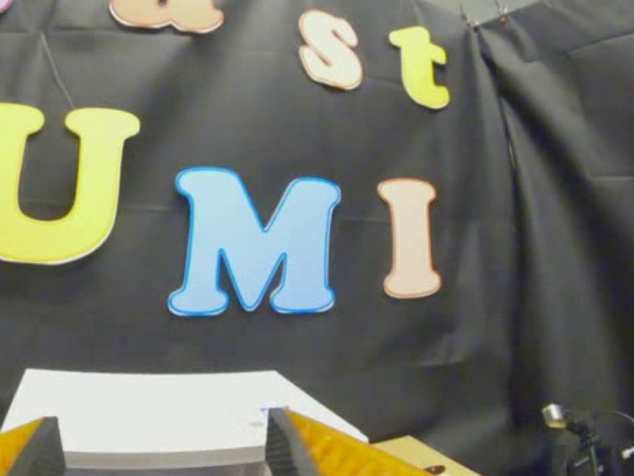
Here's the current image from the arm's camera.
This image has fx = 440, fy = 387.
Operator: Please tell me the depth of the spot at pixel <427, 217> as seen from the camera. Use centimeters. Round it.
Robot: 107 centimeters
Operator: Please tell me the depth of the spot at pixel <71, 296> as seen from the camera. Use centimeters. Round it.
Robot: 66 centimeters
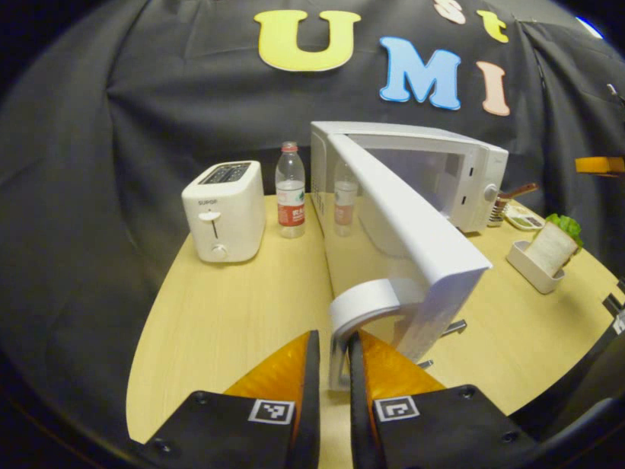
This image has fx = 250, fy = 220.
Operator: Please tell me the depth of the spot at pixel <264, 393> as seen from the camera. Use centimeters. Round it.
Robot: 8 centimeters
Operator: Please tell me the depth of the spot at pixel <131, 311> as seen from the camera. Use centimeters. Round it.
Robot: 61 centimeters
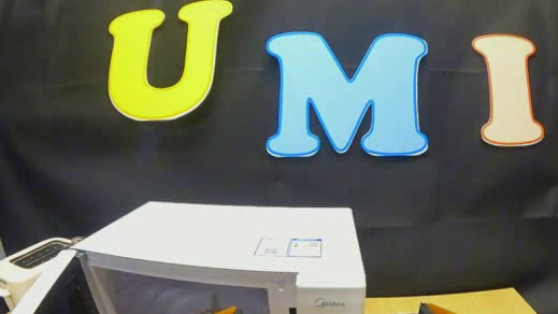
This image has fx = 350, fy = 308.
Operator: Please tell me the depth of the spot at pixel <495, 130> as seen from the camera. Use centimeters. Round it.
Robot: 67 centimeters
Operator: Please tell me the depth of the spot at pixel <281, 241> as seen from the camera. Use centimeters. Round it.
Robot: 49 centimeters
